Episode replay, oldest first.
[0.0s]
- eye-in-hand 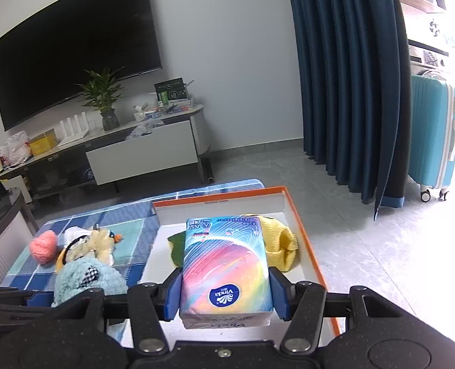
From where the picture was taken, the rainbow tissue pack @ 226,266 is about 0.13 metres away.
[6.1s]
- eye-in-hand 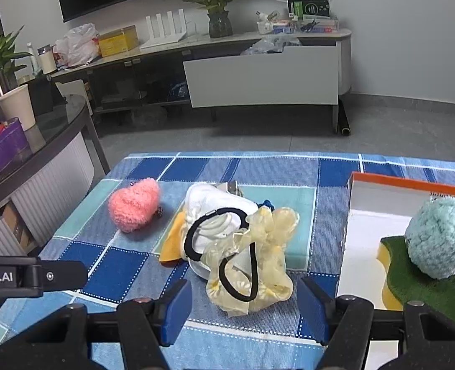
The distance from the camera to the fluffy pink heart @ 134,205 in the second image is 0.33 metres.
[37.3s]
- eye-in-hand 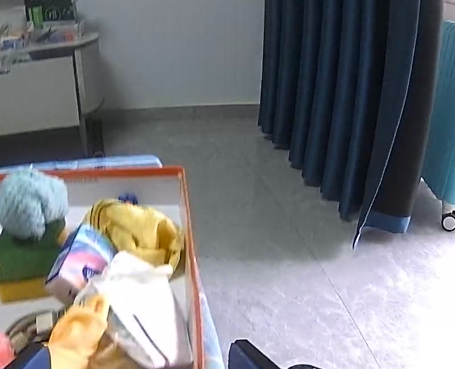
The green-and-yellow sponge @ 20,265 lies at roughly 0.33 metres from the camera.
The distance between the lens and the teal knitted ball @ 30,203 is 0.33 metres.
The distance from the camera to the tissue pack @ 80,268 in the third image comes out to 0.30 metres.
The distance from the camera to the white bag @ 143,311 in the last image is 0.27 metres.
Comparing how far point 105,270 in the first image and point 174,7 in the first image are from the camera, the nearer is point 105,270 in the first image.
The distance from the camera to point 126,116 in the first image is 1.52 metres.
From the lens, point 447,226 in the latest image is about 1.23 metres away.
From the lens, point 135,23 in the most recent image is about 1.63 metres away.
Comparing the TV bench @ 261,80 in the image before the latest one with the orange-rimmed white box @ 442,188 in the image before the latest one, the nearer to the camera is the orange-rimmed white box.
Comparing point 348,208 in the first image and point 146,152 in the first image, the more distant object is point 146,152 in the first image.
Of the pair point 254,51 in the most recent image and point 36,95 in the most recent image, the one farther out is point 254,51 in the most recent image.
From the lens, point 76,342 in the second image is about 0.06 metres away.
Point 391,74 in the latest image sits 0.94 metres from the camera.
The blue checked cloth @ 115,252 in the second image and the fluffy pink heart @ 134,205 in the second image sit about 0.06 metres from each other.
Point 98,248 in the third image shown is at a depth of 0.34 metres.
